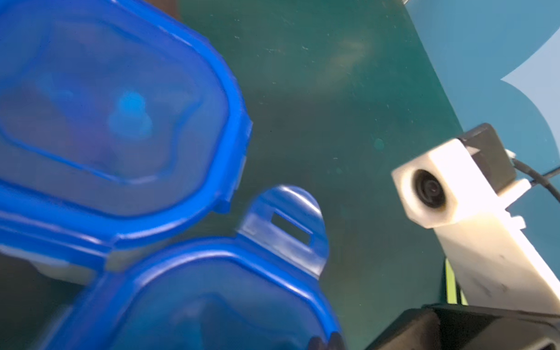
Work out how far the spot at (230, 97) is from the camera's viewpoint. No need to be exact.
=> Around 4 inches.
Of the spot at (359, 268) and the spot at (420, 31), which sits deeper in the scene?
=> The spot at (420, 31).
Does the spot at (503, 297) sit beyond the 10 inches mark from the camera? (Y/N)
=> N.
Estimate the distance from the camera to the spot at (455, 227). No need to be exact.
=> Around 5 inches.
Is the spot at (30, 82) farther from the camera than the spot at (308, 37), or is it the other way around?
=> The spot at (308, 37).
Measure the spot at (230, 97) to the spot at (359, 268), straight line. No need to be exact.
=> Around 9 inches.
